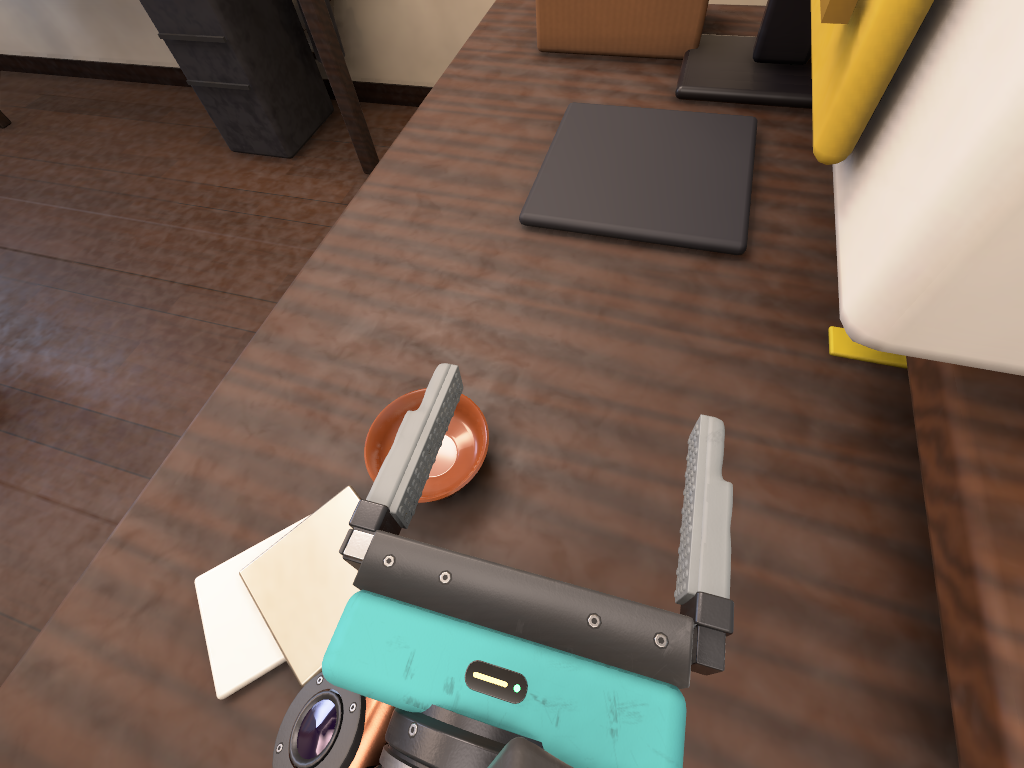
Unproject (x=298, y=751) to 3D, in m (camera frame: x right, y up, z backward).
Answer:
(-0.077, -0.133, -0.175)

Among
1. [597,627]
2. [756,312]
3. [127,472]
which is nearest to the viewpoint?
[597,627]

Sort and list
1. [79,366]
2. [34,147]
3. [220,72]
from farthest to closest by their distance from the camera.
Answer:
1. [34,147]
2. [220,72]
3. [79,366]

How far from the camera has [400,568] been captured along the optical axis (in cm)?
16.6

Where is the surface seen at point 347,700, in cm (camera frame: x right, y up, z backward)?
(-6.1, -11.7, -17.9)

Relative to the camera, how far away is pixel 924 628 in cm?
34.8

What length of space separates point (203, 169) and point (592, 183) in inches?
86.36

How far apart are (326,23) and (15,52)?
2587mm

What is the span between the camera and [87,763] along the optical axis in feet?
1.138

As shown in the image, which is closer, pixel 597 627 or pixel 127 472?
pixel 597 627

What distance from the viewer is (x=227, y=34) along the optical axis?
1693 mm

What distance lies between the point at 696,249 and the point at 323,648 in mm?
541

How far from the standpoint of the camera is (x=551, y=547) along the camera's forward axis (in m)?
0.400

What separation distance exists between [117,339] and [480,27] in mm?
1527

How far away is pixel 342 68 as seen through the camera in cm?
166.1

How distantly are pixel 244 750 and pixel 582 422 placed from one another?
1.178 ft

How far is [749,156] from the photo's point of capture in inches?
24.50

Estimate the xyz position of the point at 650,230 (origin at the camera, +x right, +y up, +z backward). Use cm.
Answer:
(16.2, 17.9, -56.5)

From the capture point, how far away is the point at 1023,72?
152 mm

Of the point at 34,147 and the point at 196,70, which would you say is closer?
the point at 196,70

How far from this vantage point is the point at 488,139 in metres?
0.723

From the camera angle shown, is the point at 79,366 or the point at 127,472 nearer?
the point at 127,472

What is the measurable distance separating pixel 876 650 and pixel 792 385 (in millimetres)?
222
